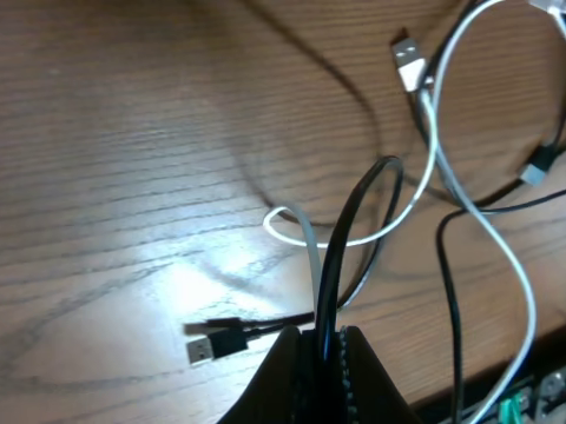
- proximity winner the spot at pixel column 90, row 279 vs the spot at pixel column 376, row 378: The spot at pixel column 376, row 378.
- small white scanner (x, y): Small white scanner not found.
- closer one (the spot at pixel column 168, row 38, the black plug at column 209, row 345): The spot at pixel column 168, row 38.
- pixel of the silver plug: column 407, row 58
